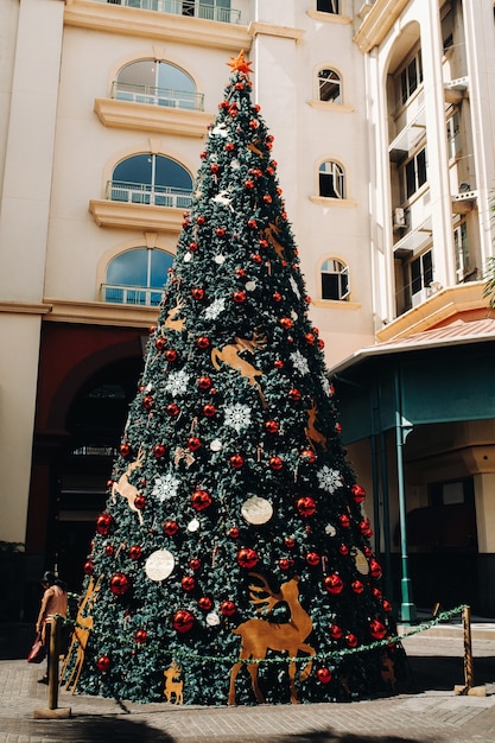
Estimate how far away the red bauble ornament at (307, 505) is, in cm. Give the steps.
Endpoints: (306, 496), (306, 517)
True span ≈ 22.2 cm
Span in pixels = 517 − 496 = 21 px
Focal length ≈ 710 px
Distance from the camera = focal length × true span / span in pixels = 710 × 22.2 / 21 = 750.6 cm
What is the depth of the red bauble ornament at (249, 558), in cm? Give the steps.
Endpoints: (248, 547), (248, 569)
True span ≈ 22.0 cm
Span in pixels = 569 − 547 = 22 px
Distance from the camera = focal length × true span / span in pixels = 710 × 22.0 / 22 = 710.0 cm
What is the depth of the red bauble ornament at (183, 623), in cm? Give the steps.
Endpoints: (183, 610), (183, 634)
True span ≈ 24.0 cm
Span in pixels = 634 − 610 = 24 px
Distance from the camera = focal length × true span / span in pixels = 710 × 24.0 / 24 = 710.0 cm
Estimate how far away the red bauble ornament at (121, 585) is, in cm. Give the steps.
Endpoints: (120, 572), (120, 595)
True span ≈ 24.1 cm
Span in pixels = 595 − 572 = 23 px
Distance from the camera = focal length × true span / span in pixels = 710 × 24.1 / 23 = 744.0 cm
